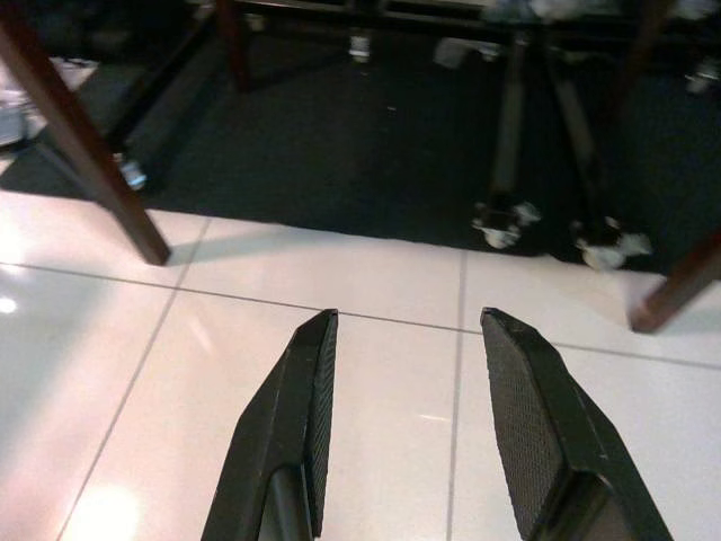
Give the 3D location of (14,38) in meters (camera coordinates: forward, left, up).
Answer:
(0.494, 0.380, 0.246)

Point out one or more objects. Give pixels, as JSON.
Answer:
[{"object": "mat", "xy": [372, 145]}]

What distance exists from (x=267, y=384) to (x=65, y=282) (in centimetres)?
93.8

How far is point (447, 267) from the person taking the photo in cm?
85.1

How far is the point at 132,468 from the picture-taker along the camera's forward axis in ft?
2.17

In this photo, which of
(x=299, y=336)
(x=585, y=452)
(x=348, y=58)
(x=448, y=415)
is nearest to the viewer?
(x=585, y=452)

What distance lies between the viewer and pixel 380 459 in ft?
2.16

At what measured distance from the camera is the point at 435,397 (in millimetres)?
712

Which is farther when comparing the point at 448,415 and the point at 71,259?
the point at 71,259

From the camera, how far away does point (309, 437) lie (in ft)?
0.23

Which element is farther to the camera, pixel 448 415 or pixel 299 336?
pixel 448 415

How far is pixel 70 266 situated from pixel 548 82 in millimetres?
1122

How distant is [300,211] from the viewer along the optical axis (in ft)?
3.02

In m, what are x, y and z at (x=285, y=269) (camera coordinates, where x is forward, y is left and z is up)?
(0.852, 0.144, -0.010)

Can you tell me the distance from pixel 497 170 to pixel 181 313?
635mm

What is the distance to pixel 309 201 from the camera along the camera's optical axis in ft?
3.07

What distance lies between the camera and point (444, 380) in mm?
728

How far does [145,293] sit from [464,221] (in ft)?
2.03
